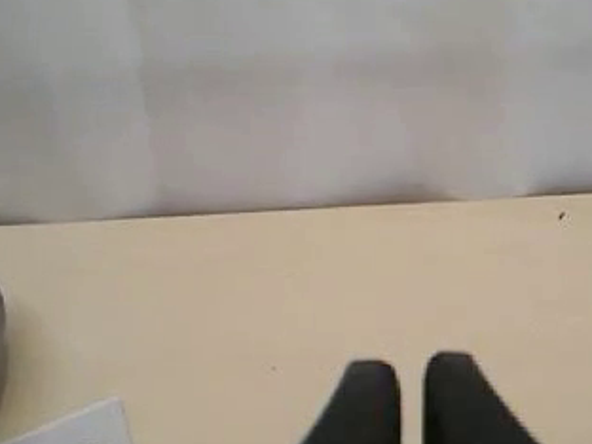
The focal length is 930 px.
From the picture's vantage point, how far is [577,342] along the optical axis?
0.538 m

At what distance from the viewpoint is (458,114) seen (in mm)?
601

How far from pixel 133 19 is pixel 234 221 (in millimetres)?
158

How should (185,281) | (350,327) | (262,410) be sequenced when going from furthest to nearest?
(185,281), (350,327), (262,410)

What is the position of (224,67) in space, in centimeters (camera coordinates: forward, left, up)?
(58.8, 4.4, 9.7)

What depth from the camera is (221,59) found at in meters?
0.584

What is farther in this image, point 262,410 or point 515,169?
point 515,169

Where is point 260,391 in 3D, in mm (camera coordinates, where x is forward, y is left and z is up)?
(540, 20, -97)

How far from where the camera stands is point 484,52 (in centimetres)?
56.9

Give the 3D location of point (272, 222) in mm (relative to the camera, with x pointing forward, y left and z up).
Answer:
(650, 16, -1)

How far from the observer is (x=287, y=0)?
554mm

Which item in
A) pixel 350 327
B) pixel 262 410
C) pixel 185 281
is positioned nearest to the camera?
pixel 262 410

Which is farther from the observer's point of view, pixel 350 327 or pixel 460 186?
pixel 460 186

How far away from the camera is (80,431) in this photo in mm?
535

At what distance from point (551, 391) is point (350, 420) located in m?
0.445

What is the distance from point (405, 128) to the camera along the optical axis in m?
0.611

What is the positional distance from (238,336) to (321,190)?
0.131 metres

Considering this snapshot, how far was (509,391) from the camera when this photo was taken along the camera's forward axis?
517 millimetres

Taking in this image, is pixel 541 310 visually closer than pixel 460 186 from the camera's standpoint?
Yes

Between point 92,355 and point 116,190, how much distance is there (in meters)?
0.132

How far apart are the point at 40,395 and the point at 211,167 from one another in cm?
18.4

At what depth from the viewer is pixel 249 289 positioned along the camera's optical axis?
0.604 m

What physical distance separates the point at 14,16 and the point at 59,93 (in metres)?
0.057
